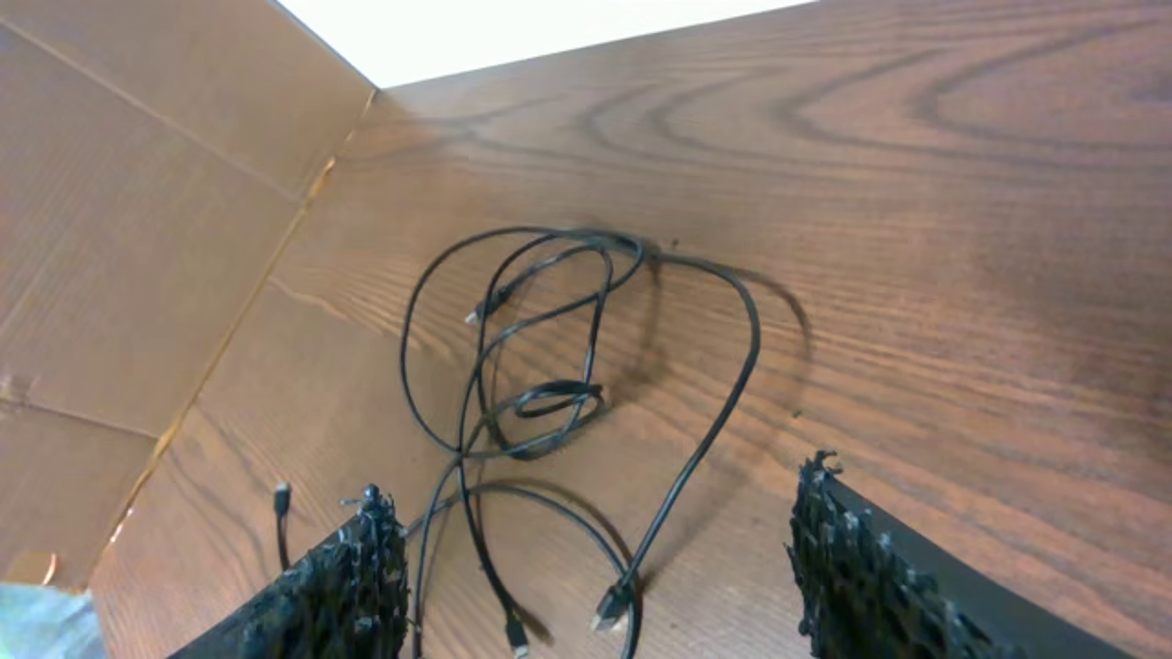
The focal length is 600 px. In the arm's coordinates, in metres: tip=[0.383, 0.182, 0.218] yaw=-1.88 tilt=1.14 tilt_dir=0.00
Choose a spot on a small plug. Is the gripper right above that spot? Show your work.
Small plug: pixel (612, 606)
Spot straight below the gripper: below the picture
Offset right in the picture ≈ -0.129 m
Offset up in the picture ≈ 0.036 m
Picture right, in the arm's axes = (cos(yaw), sin(yaw)) = (cos(-1.88), sin(-1.88)) = (-0.304, -0.953)
Picture up, in the arm's axes = (-sin(yaw), cos(yaw)) = (0.953, -0.304)
Move = offset right × picture right + offset up × picture up = -0.129 × (-0.304, -0.953) + 0.036 × (0.953, -0.304) = (0.074, 0.112) m
New position = tip + move = (0.383, 0.182) + (0.074, 0.112) = (0.457, 0.294) m
Length of the move = √(0.074² + 0.112²) = 0.134 m
Lined up (within 0.02 m)? 0.134 ≥ 0.02, so no
